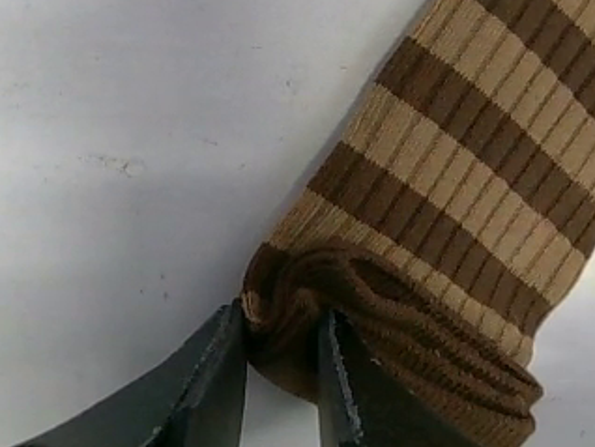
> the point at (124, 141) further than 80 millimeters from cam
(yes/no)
yes
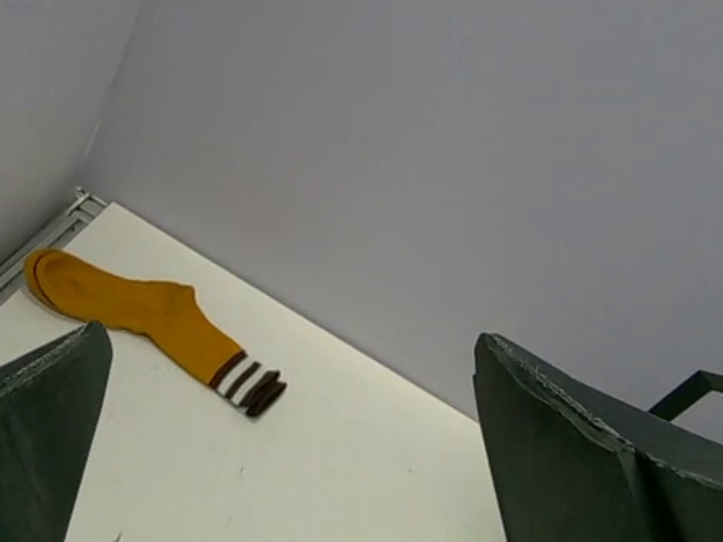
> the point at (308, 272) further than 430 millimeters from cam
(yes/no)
yes
